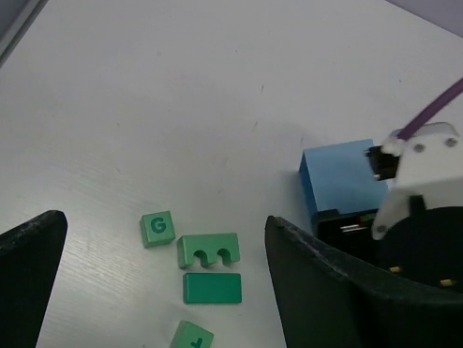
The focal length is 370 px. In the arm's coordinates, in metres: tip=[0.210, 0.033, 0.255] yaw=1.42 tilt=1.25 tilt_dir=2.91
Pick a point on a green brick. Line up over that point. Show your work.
Green brick: at (191, 343)
Spot straight below the gripper: (121, 279)
Gap right in the picture ≈ 0.066 m
Gap up in the picture ≈ -0.059 m
Picture right, in the arm's axes = (cos(yaw), sin(yaw)) = (cos(1.42), sin(1.42)) = (0.150, 0.989)
Picture up, in the arm's axes = (-sin(yaw), cos(yaw)) = (-0.989, 0.150)
Move = gap right × picture right + gap up × picture up = 0.066 × (0.150, 0.989) + (-0.059) × (-0.989, 0.150) = (0.068, 0.056) m
New position = tip + move = (0.210, 0.033) + (0.068, 0.056) = (0.278, 0.089) m
Length of the move = √(0.068² + 0.056²) = 0.088 m
Already lined up (within 0.02 m)? 0.088 ≥ 0.02, so no
